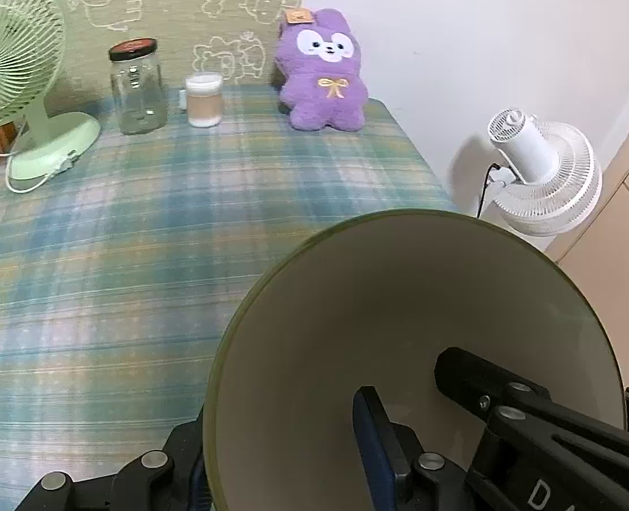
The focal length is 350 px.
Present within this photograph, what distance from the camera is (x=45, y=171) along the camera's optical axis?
0.390 m

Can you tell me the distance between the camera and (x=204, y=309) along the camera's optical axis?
0.987ft

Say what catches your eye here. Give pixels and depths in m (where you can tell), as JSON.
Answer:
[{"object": "purple plush toy", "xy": [323, 68], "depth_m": 0.476}, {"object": "glass jar", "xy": [137, 87]}, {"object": "small lidded cup", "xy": [204, 101], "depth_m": 0.461}]

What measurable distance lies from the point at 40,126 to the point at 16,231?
0.192 metres

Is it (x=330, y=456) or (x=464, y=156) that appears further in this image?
(x=464, y=156)

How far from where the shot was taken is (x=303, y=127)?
51.2cm

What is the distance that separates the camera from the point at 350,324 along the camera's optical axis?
0.121 m

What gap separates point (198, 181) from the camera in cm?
41.0

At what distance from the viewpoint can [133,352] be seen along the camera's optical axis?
26.2 centimetres

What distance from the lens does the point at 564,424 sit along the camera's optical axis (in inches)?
2.48

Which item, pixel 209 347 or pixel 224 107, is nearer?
pixel 209 347

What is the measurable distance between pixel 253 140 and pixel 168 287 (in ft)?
0.876

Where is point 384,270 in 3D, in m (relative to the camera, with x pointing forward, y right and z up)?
(0.118, 0.024, -0.005)

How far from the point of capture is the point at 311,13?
0.494 meters

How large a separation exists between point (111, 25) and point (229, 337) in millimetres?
619

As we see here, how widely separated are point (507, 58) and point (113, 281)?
841 mm

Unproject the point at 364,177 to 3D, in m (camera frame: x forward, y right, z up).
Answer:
(0.462, 0.068, 0.106)

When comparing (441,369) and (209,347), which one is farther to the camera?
(209,347)
